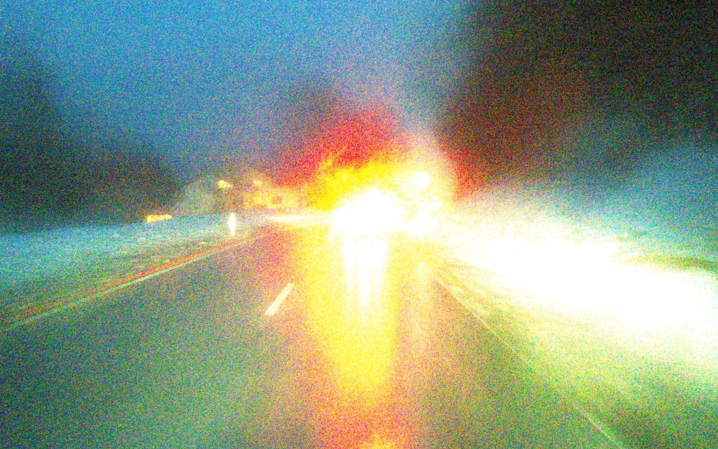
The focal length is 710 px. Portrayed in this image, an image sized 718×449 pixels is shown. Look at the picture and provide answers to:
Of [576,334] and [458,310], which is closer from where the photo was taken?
[576,334]

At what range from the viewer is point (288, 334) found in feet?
28.1

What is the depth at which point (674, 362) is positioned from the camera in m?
6.91

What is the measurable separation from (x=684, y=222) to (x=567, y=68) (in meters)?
11.5

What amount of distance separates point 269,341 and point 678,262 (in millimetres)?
5298

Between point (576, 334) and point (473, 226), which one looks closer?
point (576, 334)

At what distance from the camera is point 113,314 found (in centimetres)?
974

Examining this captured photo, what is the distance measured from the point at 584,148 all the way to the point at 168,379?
15.9 m

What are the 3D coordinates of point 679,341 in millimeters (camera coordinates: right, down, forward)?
(3287, 1141, 7257)

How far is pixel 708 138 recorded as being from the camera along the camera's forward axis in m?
11.9

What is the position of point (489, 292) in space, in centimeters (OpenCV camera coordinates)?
(214, 106, 1163)

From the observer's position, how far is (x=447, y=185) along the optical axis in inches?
1222

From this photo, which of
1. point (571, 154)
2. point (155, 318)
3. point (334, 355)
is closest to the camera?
point (334, 355)

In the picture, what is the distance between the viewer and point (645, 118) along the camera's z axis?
15.9 m

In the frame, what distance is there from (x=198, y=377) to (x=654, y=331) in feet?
16.3

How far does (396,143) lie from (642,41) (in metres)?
14.9

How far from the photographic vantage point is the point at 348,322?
30.6 ft

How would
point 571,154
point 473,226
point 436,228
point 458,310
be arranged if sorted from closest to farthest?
point 458,310
point 571,154
point 473,226
point 436,228

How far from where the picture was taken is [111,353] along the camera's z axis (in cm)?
736

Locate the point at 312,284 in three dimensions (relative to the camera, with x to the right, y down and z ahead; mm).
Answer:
(-878, 1089, 13552)

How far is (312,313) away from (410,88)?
2204cm

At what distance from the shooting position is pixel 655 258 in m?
9.91
